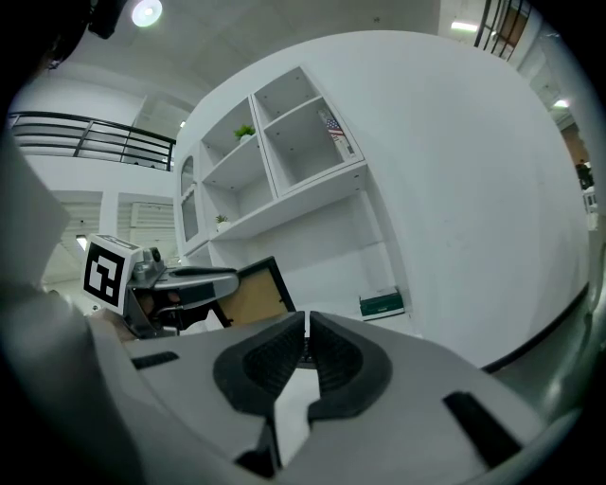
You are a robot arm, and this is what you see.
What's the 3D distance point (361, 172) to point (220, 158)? 0.894 metres
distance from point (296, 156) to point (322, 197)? 0.337 metres
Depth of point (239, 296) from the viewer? 0.185 metres
